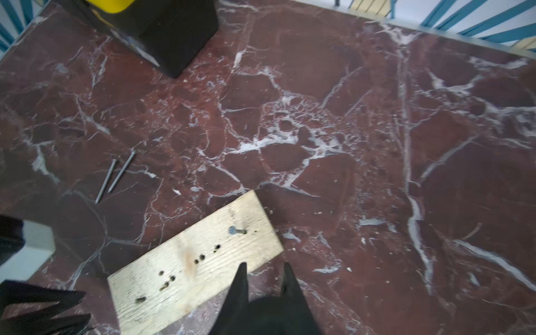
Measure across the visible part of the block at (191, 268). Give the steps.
True span ≈ 20.3 cm
Edges: (116, 314), (269, 221)
Apparent span = √((269 - 116)² + (314 - 221)²) = 179 px
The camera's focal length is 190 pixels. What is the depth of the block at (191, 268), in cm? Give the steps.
Depth = focal length · true span / apparent span = 190 · 20.3 / 179 = 21.5 cm
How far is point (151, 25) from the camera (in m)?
0.250
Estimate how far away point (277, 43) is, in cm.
35.3
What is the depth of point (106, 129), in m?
0.325
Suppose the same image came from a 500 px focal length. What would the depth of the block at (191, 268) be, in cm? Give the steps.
Depth = focal length · true span / apparent span = 500 · 20.3 / 179 = 56.7 cm
